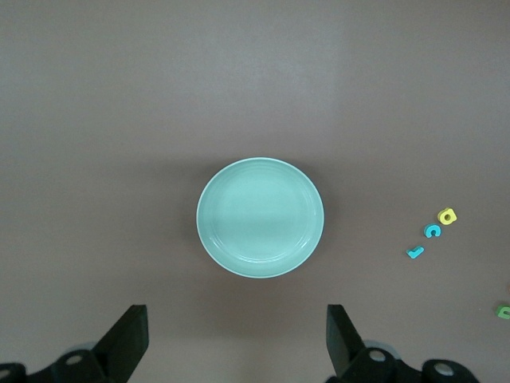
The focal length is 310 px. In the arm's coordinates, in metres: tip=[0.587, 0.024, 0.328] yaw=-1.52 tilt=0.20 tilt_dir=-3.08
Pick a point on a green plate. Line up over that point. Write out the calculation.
Green plate: pixel (260, 211)
Going straight down, the gripper lands at: (250, 174)
Gap right in the picture ≈ 0.016 m
Gap up in the picture ≈ -0.061 m
Picture right, in the arm's axes = (cos(yaw), sin(yaw)) = (cos(-1.52), sin(-1.52)) = (0.051, -0.999)
Picture up, in the arm's axes = (-sin(yaw), cos(yaw)) = (0.999, 0.051)
Move = gap right × picture right + gap up × picture up = 0.016 × (0.051, -0.999) + (-0.061) × (0.999, 0.051) = (-0.060, -0.019) m
Goal = tip + move = (0.587, 0.024) + (-0.060, -0.019) = (0.527, 0.005) m
Length of the move = √((-0.060)² + (-0.019)²) = 0.063 m
Lined up already (within 0.02 m)? 0.063 ≥ 0.02, so no
